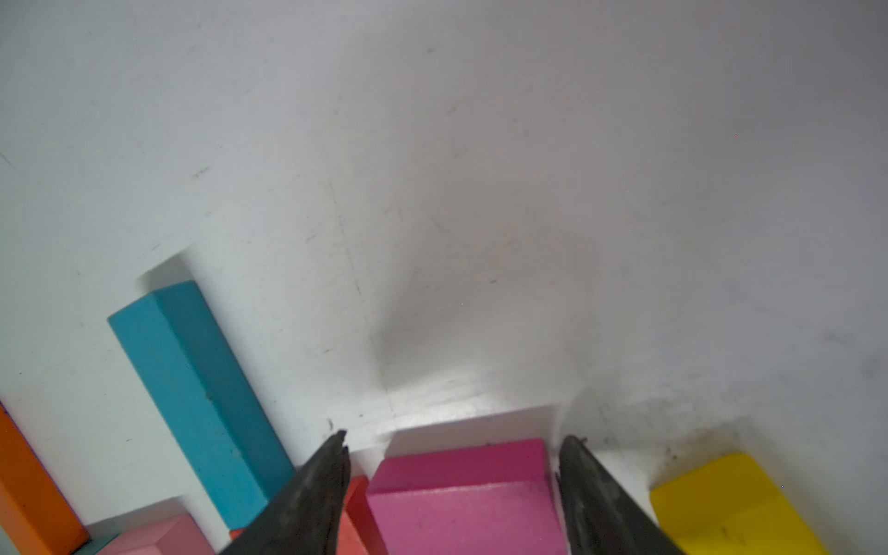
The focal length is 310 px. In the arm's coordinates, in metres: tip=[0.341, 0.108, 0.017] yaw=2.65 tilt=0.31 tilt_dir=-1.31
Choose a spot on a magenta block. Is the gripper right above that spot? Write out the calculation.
Magenta block: pixel (461, 496)
Where the gripper would land: (451, 428)
Gap right in the picture ≈ 0.006 m
Gap up in the picture ≈ -0.011 m
Picture right, in the arm's axes = (cos(yaw), sin(yaw)) = (cos(2.65), sin(2.65)) = (-0.882, 0.472)
Picture up, in the arm's axes = (-sin(yaw), cos(yaw)) = (-0.472, -0.882)
Move = gap right × picture right + gap up × picture up = 0.006 × (-0.882, 0.472) + (-0.011) × (-0.472, -0.882) = (0.000, 0.013) m
Target = tip + move = (0.341, 0.108) + (0.000, 0.013) = (0.341, 0.121) m
Length of the move = √(0.000² + 0.013²) = 0.013 m
Lined up (within 0.02 m)? 0.013 < 0.02, so yes
